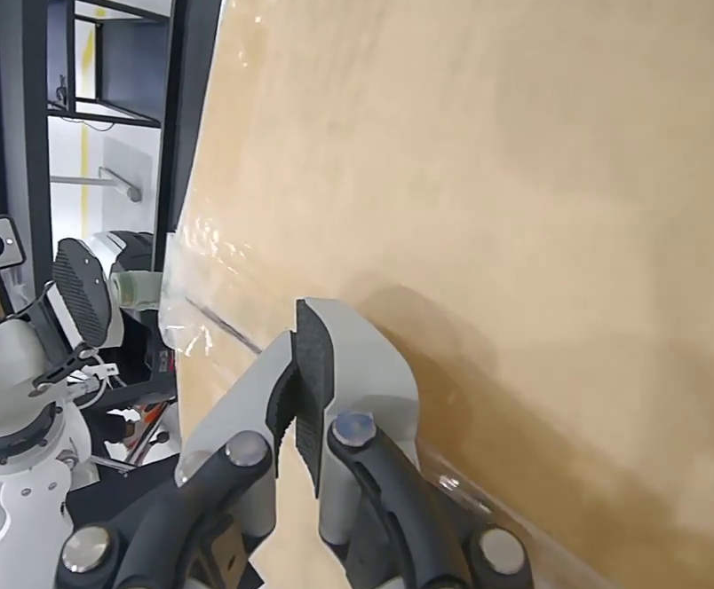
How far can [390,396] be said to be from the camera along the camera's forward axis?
8.6 cm

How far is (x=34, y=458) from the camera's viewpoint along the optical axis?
27.5 centimetres

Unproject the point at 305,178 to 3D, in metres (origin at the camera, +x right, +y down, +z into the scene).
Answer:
(-0.016, -0.034, 0.129)

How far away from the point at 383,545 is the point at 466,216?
0.083 meters

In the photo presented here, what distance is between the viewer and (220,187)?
178 mm

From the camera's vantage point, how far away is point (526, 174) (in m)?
0.110

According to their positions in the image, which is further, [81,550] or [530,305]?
[530,305]

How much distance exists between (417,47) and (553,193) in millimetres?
57

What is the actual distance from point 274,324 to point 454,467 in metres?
0.072

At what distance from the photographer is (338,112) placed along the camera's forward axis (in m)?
0.126

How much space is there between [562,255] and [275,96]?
0.112m

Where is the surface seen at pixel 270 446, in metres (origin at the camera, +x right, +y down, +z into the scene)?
(-0.017, 0.030, 0.081)

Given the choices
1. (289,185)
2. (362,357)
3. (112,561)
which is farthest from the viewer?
(289,185)

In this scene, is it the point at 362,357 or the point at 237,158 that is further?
the point at 237,158

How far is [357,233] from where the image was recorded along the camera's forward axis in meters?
0.119

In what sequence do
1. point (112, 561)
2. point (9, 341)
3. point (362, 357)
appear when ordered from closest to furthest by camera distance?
point (112, 561)
point (362, 357)
point (9, 341)

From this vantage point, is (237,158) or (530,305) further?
(237,158)

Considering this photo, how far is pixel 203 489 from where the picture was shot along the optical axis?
0.070 meters

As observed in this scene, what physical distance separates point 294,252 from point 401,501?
0.084m

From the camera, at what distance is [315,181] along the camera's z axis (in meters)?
0.127

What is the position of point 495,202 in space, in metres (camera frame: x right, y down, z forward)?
(0.035, -0.023, 0.115)

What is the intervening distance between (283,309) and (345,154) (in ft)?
0.173

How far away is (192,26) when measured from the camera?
760 millimetres
